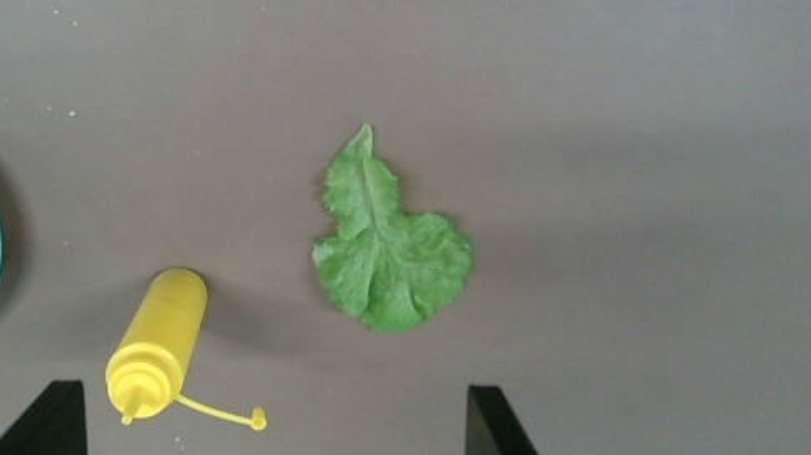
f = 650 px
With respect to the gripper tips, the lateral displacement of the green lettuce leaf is 0.070 m right.
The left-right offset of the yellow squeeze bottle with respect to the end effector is 0.090 m left.
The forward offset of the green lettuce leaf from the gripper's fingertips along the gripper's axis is 0.356 m.
